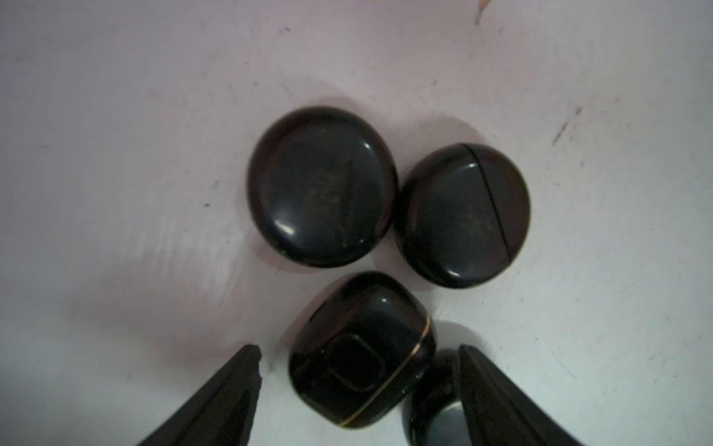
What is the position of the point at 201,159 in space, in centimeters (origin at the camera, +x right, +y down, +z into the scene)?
(-5.4, -1.9, 8.6)

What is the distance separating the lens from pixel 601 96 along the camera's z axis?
102 millimetres

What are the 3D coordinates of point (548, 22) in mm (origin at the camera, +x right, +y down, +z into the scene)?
(72, -70, 94)

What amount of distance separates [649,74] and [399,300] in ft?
0.445

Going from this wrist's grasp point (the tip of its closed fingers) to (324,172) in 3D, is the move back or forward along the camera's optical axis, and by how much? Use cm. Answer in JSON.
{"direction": "back", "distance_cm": 2.1}

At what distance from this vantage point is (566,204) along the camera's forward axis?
0.354ft

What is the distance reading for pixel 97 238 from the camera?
0.086m

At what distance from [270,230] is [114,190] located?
0.190 feet

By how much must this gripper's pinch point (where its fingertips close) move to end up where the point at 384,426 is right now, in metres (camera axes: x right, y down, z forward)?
(0.013, 0.040, 0.021)

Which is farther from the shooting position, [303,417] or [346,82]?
[303,417]

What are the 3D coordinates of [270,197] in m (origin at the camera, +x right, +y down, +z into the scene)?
(-0.026, -0.006, 0.075)

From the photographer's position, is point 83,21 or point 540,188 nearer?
point 83,21

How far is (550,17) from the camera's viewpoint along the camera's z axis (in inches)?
3.69

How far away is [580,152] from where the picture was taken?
105 millimetres

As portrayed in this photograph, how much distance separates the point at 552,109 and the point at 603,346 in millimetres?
114

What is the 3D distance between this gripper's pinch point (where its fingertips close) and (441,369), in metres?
0.035

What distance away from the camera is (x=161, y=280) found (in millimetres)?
92

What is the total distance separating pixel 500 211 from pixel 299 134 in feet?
0.225

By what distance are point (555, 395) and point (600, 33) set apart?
0.155 metres

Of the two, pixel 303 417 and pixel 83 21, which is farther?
pixel 303 417

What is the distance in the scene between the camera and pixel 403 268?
104mm

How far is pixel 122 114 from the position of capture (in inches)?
3.18

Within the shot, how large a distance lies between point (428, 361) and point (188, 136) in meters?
0.111

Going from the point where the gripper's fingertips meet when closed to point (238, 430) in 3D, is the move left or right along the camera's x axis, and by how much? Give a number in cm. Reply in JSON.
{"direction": "left", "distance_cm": 4.0}

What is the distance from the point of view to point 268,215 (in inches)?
2.96
